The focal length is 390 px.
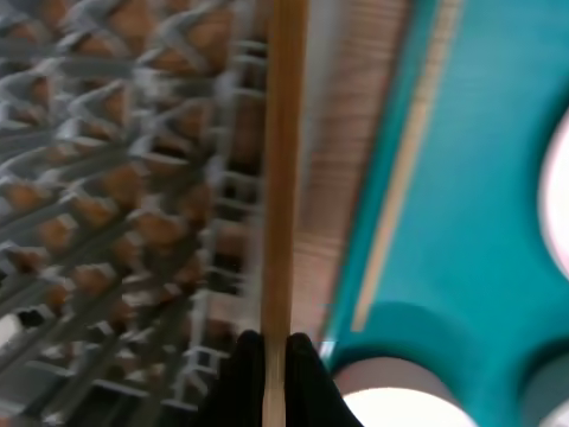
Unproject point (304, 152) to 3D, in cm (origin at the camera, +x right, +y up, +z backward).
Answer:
(1.3, 4.1, -26.0)

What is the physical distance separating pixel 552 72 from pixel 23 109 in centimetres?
33.0

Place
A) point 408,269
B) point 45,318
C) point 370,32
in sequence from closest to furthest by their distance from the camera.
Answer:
point 370,32 < point 408,269 < point 45,318

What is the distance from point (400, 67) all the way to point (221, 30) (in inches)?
4.36

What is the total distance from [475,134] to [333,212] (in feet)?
0.33

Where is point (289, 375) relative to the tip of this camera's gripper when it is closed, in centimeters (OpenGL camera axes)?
(0.4, 0.4, 2.4)

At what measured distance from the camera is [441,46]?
8.96 inches

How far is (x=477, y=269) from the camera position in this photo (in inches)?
10.61

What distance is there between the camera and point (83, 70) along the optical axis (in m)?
0.24

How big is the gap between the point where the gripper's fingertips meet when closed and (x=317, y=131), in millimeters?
183

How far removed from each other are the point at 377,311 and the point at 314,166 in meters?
0.12

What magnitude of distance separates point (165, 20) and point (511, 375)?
0.35 meters

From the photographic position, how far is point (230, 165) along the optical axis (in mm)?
256

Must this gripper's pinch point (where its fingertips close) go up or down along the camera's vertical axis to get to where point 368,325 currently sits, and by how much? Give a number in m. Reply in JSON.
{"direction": "down", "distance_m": 0.051}

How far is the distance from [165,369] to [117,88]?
0.22 meters

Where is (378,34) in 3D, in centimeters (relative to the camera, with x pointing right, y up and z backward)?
(5.6, 10.7, -23.1)

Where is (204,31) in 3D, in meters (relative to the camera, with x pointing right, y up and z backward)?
(-0.049, 0.110, -0.231)

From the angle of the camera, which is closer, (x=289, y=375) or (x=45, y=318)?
(x=289, y=375)

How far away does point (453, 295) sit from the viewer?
278 millimetres

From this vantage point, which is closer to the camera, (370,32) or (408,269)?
(370,32)

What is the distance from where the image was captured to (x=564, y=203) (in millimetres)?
238

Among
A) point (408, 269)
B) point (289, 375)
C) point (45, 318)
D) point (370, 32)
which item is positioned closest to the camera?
point (289, 375)

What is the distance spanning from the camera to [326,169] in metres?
0.26

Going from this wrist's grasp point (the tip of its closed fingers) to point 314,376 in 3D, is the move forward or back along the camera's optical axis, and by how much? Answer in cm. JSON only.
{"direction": "back", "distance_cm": 2.5}

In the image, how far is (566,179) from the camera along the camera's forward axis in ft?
0.76

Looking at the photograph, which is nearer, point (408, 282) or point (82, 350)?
point (408, 282)

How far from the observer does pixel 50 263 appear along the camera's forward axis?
0.965 ft
